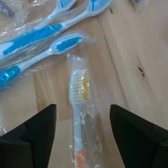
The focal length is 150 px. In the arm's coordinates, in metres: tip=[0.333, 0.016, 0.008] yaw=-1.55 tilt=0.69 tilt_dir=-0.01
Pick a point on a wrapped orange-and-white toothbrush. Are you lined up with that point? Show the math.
Wrapped orange-and-white toothbrush: pixel (79, 107)
Spot straight below the gripper: (80, 114)
Error right in the image ~ -0.001 m
Error up in the image ~ 0.006 m
Image right, in the arm's axes = (cos(yaw), sin(yaw)) = (cos(-1.55), sin(-1.55)) = (0.021, -1.000)
Image up, in the arm's axes = (-sin(yaw), cos(yaw)) = (1.000, 0.021)
Move = error right * image right + error up * image up = -0.001 * (0.021, -1.000) + 0.006 * (1.000, 0.021) = (0.006, 0.001) m
New position = tip + move = (0.333, 0.016) + (0.006, 0.001) = (0.339, 0.017) m
Length of the move = sqrt(0.006**2 + 0.001**2) = 0.006 m
Lined up (within 0.02 m)? 0.006 < 0.02, so yes
